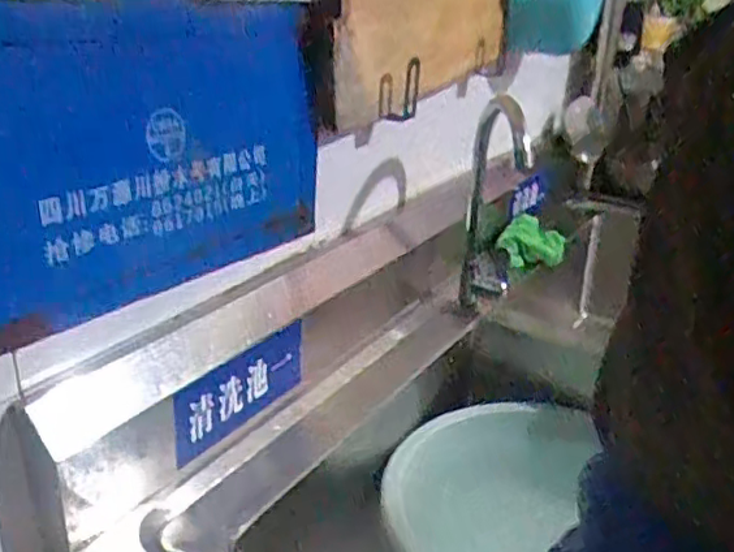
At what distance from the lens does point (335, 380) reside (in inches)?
32.09

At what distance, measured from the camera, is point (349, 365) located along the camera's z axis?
32.82 inches

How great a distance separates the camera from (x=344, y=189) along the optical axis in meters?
0.82

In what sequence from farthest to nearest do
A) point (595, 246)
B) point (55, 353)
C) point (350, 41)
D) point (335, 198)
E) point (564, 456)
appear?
point (595, 246) → point (564, 456) → point (335, 198) → point (350, 41) → point (55, 353)

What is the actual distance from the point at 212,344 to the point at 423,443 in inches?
12.44

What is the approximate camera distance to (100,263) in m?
0.58

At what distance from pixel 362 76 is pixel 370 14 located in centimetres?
6.3

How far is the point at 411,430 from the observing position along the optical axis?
0.85 metres

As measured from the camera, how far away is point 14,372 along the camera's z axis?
52.9cm

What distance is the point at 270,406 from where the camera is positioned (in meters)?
0.73

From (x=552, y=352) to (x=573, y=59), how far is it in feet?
1.88

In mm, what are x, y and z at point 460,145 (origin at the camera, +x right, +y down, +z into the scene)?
(135, -190, 1065)

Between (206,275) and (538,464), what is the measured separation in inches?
19.54

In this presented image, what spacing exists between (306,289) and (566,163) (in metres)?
0.77

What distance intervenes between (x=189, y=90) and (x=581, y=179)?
0.99 meters

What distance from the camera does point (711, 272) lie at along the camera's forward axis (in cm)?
142.1

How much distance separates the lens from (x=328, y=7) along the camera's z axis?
699mm

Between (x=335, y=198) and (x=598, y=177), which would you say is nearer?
(x=335, y=198)

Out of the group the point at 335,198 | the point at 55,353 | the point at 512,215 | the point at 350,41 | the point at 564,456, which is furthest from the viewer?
the point at 512,215

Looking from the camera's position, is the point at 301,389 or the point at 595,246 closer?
the point at 301,389

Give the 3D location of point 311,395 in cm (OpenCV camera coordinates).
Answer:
(-5.9, 12.7, 78.5)

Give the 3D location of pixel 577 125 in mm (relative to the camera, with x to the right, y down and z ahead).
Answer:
(390, -279, 1362)

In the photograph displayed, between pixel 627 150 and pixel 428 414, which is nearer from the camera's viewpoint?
pixel 428 414
